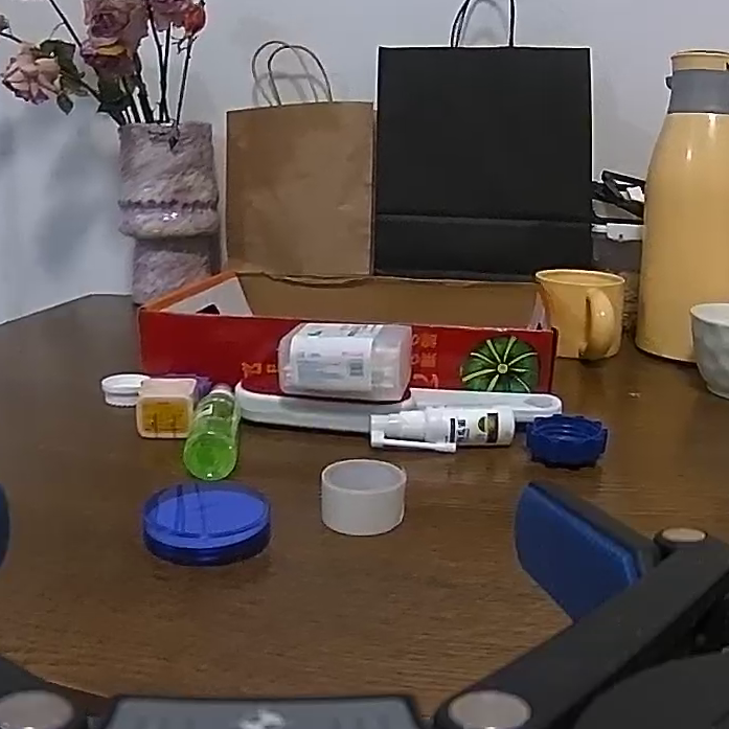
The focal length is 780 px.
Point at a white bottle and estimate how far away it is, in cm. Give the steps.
Location: (347, 360)
Opposite edges: (277, 359), (410, 364)
Size in pixels = √((410 − 277)² + (364 − 359)²) = 133 px
Actual size ≈ 8.8 cm
Depth = focal length × actual size / size in pixels = 780 × 8.8 / 133 = 51.6 cm
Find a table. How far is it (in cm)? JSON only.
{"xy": [13, 384], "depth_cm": 66.3}
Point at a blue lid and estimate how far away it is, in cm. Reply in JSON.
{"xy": [206, 522], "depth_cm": 37.7}
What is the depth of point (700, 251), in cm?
66.4
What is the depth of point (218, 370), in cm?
60.7
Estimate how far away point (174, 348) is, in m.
0.614
